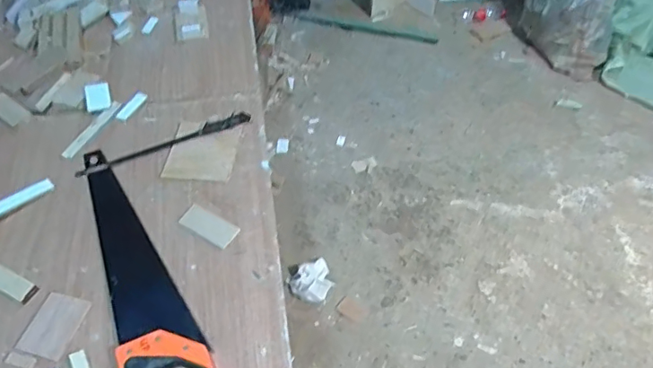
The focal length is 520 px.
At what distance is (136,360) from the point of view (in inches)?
26.97

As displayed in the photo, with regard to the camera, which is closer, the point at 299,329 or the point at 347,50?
the point at 299,329

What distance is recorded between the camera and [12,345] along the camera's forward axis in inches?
28.27

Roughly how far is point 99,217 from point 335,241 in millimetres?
942

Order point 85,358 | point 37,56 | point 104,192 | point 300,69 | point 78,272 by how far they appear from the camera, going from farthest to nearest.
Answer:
1. point 300,69
2. point 37,56
3. point 104,192
4. point 78,272
5. point 85,358

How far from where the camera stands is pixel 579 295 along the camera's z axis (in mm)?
1582

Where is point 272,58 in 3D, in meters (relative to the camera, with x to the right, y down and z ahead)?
(-0.237, -0.547, 2.265)

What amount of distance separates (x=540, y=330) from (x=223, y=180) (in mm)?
1101

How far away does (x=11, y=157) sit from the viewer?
0.941 m

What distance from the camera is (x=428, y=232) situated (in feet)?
5.665

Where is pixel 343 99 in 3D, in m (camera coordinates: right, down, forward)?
(0.069, -0.352, 2.151)

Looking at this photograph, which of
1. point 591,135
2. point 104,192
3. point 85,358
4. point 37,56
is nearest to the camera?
point 85,358

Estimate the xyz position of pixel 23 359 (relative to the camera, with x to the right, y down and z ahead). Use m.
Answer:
(-0.408, 0.236, 0.698)

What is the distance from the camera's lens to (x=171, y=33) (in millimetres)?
1146

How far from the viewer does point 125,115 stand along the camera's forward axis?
1.003m

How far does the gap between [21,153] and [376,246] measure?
106.5 cm

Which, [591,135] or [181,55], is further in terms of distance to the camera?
[591,135]

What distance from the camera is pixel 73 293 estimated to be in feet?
2.524

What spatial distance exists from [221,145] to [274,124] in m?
1.095

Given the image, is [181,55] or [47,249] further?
[181,55]

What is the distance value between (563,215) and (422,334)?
669 mm

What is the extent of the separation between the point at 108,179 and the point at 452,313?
1.077 metres

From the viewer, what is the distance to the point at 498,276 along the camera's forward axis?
64.20 inches
